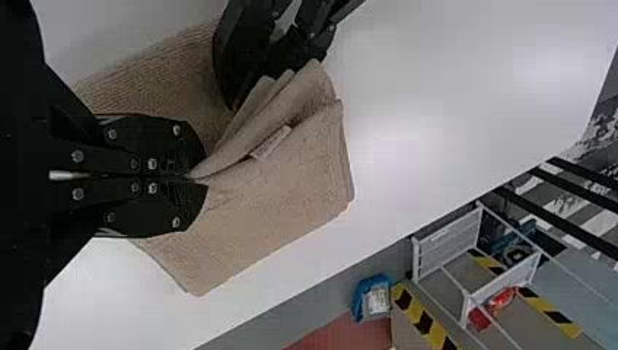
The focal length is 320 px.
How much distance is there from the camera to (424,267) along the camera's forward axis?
206.9 cm

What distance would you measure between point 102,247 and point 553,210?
3374mm

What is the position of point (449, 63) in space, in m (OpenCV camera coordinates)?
(0.153, -0.124, 0.355)

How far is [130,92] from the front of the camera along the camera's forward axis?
0.22m

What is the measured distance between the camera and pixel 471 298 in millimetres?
1575

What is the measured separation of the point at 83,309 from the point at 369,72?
1.184 feet

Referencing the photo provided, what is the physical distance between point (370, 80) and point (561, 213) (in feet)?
11.14

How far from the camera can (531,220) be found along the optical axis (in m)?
2.30

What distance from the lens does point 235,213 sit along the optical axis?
270 millimetres

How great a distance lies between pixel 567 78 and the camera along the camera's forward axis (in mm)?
474

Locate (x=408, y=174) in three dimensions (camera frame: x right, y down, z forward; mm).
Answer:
(124, 1, 414)

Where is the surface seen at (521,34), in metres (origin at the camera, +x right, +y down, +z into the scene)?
(0.254, -0.171, 0.385)

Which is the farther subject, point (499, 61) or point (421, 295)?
point (421, 295)

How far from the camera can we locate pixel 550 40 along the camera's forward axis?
41.5cm

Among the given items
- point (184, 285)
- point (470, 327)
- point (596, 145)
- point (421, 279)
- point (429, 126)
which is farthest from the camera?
point (596, 145)

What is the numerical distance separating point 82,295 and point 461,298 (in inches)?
83.48

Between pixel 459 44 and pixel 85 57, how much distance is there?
1.148 feet

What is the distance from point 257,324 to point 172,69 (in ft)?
5.91

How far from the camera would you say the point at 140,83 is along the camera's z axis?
0.712ft

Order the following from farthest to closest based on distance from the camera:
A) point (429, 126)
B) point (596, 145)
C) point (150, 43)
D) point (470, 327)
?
point (596, 145) > point (470, 327) > point (429, 126) > point (150, 43)

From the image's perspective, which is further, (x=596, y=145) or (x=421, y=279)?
(x=596, y=145)

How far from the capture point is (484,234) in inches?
91.53

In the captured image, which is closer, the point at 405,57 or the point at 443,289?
the point at 405,57
